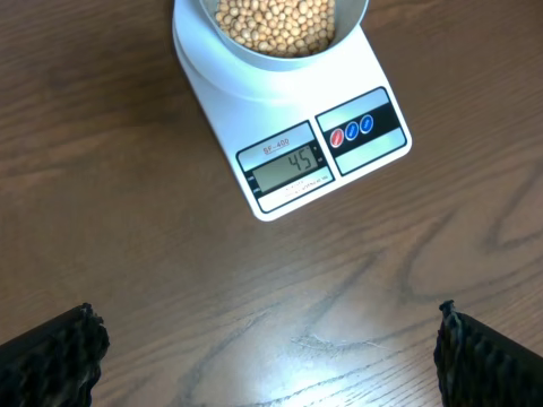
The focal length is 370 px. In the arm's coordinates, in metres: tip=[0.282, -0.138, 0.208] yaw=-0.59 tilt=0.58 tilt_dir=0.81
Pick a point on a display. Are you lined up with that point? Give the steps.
Display: at (292, 164)
Going straight down, the gripper lands at: (244, 272)
Offset right in the image: about 0.037 m
Offset up in the image: about 0.089 m
Image right, in the arm's axes = (cos(yaw), sin(yaw)) = (cos(-0.59), sin(-0.59)) = (0.831, -0.556)
Image up, in the arm's axes = (-sin(yaw), cos(yaw)) = (0.556, 0.831)
Move = offset right * image right + offset up * image up = 0.037 * (0.831, -0.556) + 0.089 * (0.556, 0.831) = (0.080, 0.053) m
New position = tip + move = (0.282, -0.138) + (0.080, 0.053) = (0.362, -0.085) m
Length of the move = sqrt(0.080^2 + 0.053^2) = 0.096 m
Lined up (within 0.02 m)? 0.096 >= 0.02, so no
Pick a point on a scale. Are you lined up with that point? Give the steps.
Scale: at (308, 122)
Going straight down, the gripper lands at: (244, 272)
Offset right in the image: about 0.049 m
Offset up in the image: about 0.123 m
Image right, in the arm's axes = (cos(yaw), sin(yaw)) = (cos(-0.59), sin(-0.59)) = (0.831, -0.556)
Image up, in the arm's axes = (-sin(yaw), cos(yaw)) = (0.556, 0.831)
Move = offset right * image right + offset up * image up = 0.049 * (0.831, -0.556) + 0.123 * (0.556, 0.831) = (0.109, 0.075) m
New position = tip + move = (0.282, -0.138) + (0.109, 0.075) = (0.391, -0.063) m
Length of the move = sqrt(0.109^2 + 0.075^2) = 0.132 m
Lined up (within 0.02 m)? 0.132 >= 0.02, so no
